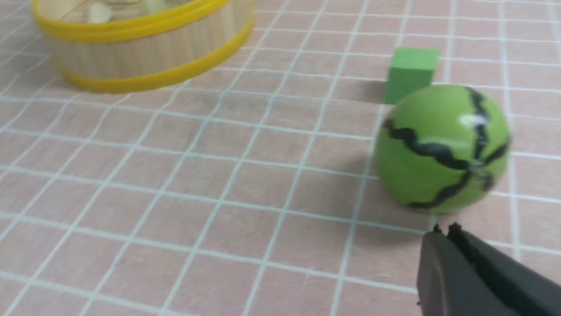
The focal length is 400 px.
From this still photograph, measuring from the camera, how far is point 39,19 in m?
0.367

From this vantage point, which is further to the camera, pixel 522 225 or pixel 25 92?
pixel 25 92

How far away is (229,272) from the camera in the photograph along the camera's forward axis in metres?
0.247

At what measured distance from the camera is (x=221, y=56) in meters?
0.404

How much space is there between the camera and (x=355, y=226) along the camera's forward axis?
0.258m

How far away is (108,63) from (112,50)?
17 millimetres

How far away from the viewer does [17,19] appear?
550mm

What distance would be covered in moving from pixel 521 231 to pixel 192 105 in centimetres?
27.6

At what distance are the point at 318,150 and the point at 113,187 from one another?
0.530ft

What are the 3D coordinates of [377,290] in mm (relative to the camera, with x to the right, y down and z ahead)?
(55, 73, 228)

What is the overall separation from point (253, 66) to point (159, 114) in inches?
4.11

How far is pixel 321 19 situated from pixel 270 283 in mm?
318

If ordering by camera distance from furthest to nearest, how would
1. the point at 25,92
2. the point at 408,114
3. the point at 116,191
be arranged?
the point at 25,92 > the point at 116,191 > the point at 408,114

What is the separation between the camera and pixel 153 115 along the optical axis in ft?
1.196

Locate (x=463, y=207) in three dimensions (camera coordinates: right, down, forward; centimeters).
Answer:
(10.7, 2.7, 23.4)

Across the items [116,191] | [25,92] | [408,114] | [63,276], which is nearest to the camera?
[408,114]

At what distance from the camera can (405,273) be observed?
0.233m

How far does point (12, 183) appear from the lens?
327mm

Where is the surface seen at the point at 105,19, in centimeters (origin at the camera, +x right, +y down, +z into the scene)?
(-19.3, -15.7, 43.9)

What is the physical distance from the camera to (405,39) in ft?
1.317

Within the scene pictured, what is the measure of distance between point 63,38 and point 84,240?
0.642 feet

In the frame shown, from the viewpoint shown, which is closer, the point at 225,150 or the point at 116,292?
the point at 116,292

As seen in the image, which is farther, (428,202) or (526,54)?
(526,54)
